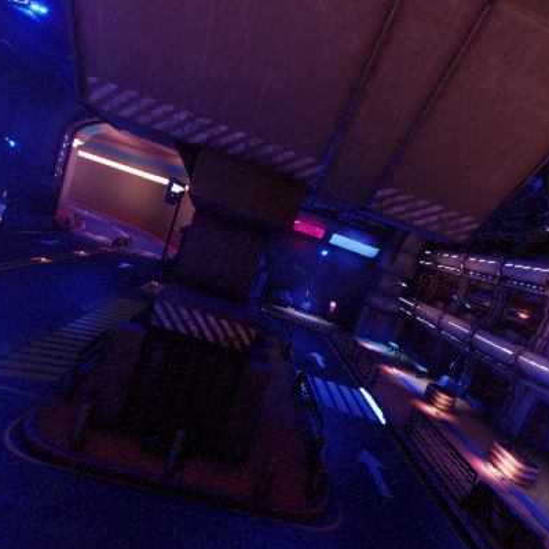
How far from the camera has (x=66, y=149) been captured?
42841mm

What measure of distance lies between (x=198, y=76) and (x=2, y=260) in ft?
66.7

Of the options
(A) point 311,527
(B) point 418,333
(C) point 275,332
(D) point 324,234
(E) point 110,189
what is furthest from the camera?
(E) point 110,189

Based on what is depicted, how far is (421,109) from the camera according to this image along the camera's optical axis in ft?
30.4

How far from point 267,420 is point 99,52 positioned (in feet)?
36.9

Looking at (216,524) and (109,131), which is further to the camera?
(109,131)

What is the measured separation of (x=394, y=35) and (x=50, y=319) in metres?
16.1

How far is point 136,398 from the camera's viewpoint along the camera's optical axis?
11.2 metres

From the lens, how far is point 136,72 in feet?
32.8

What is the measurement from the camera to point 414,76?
28.9ft

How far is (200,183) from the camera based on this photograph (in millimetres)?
11079

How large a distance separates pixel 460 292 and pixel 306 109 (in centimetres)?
2671

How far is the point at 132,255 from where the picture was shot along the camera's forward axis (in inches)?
1665

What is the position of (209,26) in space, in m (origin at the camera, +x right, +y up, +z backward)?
(-1.20, 4.65, -9.00)

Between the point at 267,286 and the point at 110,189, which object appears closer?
the point at 267,286

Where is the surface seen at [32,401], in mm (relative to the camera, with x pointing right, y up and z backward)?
(-6380, -3400, -11682)

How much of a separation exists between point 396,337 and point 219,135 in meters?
31.7

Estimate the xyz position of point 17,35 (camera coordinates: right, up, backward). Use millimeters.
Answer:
(-15241, 14066, -28698)

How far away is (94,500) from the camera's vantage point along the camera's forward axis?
341 inches

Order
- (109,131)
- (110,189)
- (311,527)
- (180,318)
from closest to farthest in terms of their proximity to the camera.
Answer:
(311,527), (180,318), (109,131), (110,189)

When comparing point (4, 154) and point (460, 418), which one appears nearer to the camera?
point (460, 418)

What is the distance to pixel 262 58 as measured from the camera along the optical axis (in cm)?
921

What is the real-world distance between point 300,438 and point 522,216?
56.0ft
